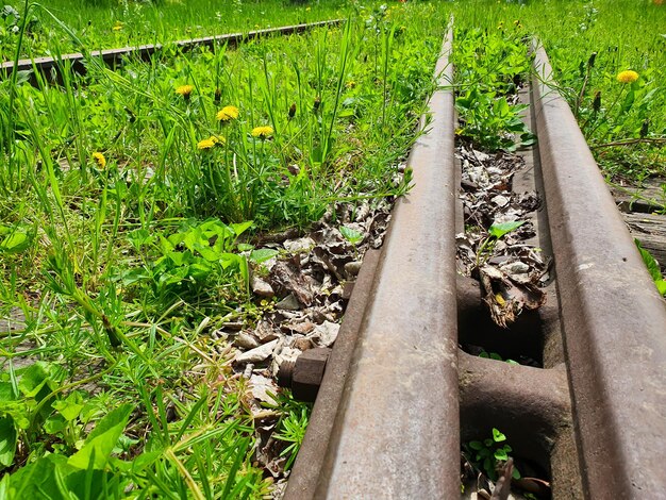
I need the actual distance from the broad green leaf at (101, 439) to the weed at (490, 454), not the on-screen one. 29.6 cm.
